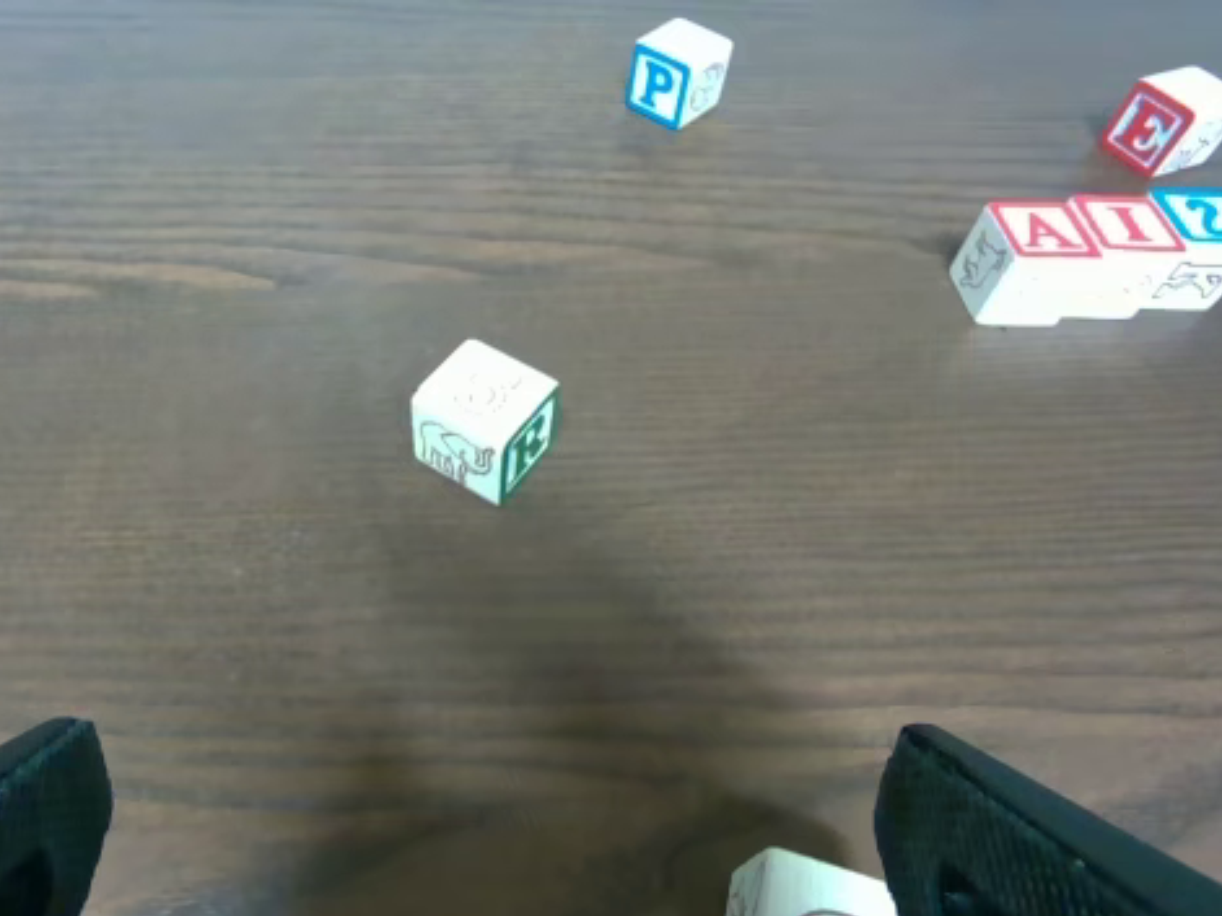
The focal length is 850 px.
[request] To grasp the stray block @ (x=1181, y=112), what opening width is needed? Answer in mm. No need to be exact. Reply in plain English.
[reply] Maybe 44 millimeters.
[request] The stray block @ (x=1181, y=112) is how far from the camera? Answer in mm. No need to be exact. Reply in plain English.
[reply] That's 330 millimeters.
